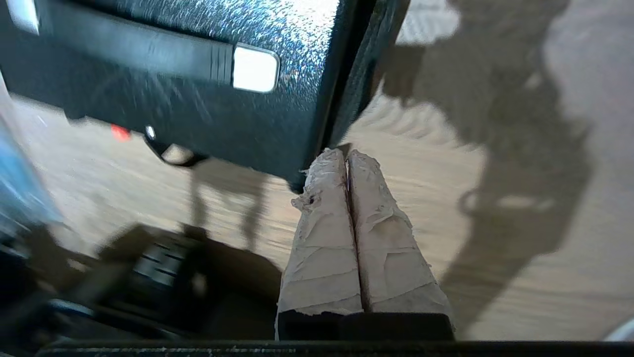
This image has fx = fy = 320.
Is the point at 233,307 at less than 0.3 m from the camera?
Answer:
no
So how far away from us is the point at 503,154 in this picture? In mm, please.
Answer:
385 mm
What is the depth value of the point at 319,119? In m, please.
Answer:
0.231 m
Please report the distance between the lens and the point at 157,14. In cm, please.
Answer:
21.1 cm
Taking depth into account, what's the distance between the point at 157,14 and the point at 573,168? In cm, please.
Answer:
45.3 cm
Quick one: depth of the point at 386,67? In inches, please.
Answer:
14.2 in
